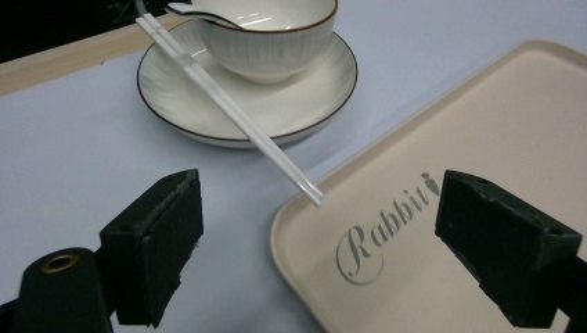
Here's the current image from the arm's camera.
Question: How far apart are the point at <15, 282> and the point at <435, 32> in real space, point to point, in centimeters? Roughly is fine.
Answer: around 44cm

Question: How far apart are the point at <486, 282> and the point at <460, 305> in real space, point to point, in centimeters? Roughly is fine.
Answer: around 12cm

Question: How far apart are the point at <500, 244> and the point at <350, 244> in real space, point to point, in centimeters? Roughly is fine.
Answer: around 12cm

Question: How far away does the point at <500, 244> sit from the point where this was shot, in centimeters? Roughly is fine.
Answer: around 7cm

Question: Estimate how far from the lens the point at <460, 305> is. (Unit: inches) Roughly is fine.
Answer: around 7in

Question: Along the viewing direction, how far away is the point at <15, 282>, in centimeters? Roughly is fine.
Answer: around 18cm

